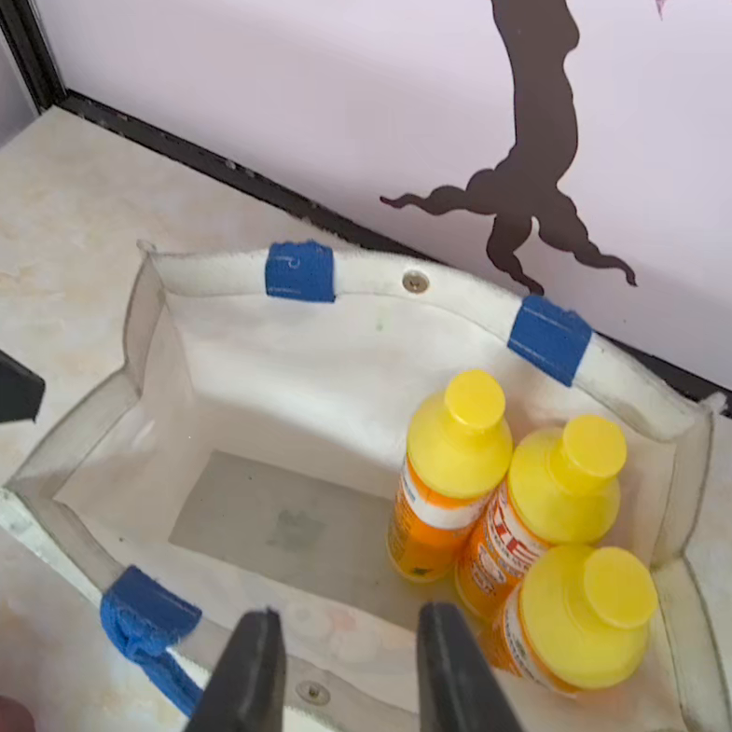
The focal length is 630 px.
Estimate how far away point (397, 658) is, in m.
0.29
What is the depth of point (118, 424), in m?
0.31
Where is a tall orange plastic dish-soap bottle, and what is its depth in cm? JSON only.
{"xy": [459, 436], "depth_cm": 30.5}
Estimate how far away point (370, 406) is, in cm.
44.7
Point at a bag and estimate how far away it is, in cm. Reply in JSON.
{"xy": [296, 397], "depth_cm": 45.0}
